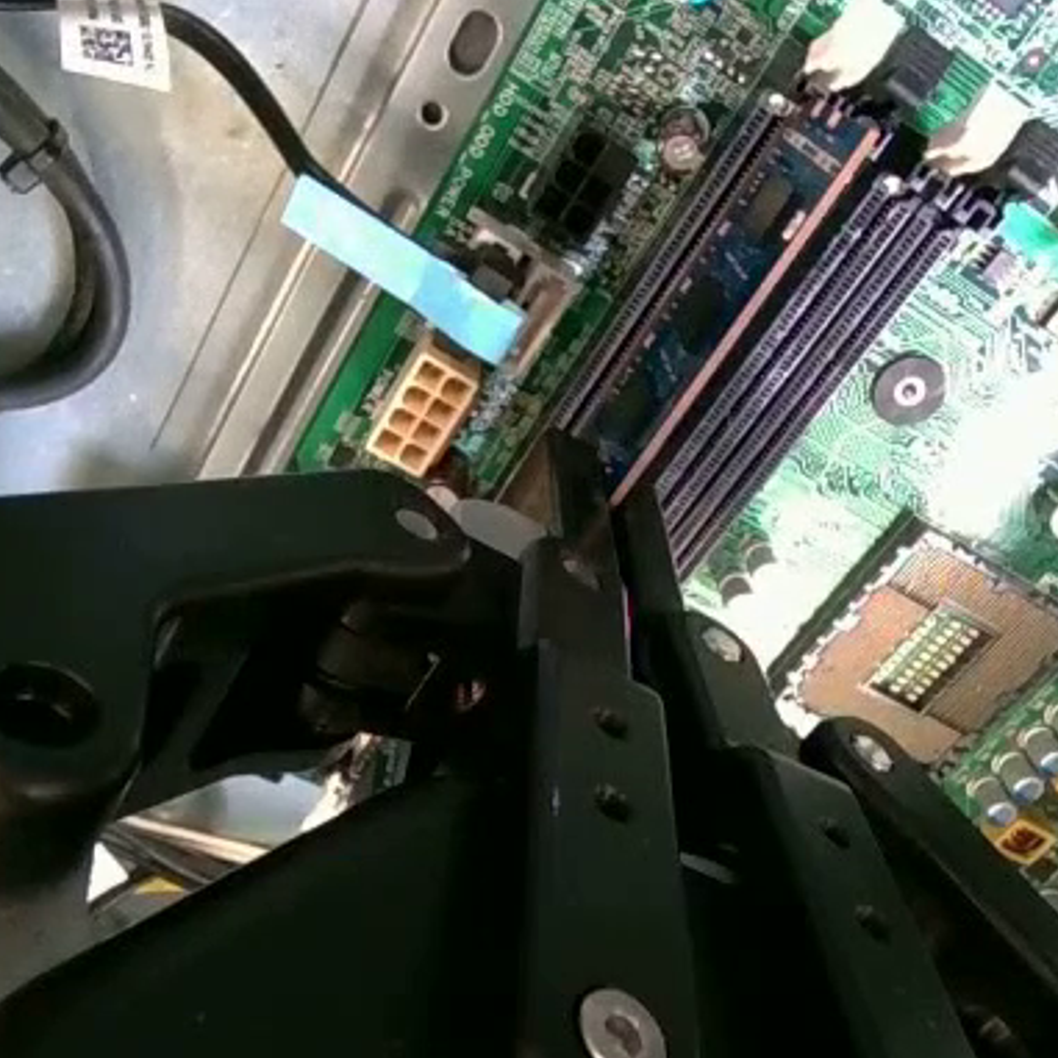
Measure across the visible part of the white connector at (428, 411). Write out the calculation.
True size ≈ 1.2 cm
Edge pixels: (389, 388), (456, 428)
Size in the image = √((456 - 389)² + (428 - 388)²) = 78 px
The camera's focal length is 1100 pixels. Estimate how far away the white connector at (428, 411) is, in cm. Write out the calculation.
Depth = focal length × true size / size in the image = 1100 × 1.2 / 78 = 16.9 cm
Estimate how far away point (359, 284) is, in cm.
17.5
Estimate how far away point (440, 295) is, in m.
0.148
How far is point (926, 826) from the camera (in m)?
0.108
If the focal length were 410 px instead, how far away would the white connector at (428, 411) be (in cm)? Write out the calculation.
Depth = focal length × true size / size in the image = 410 × 1.2 / 78 = 6.3 cm
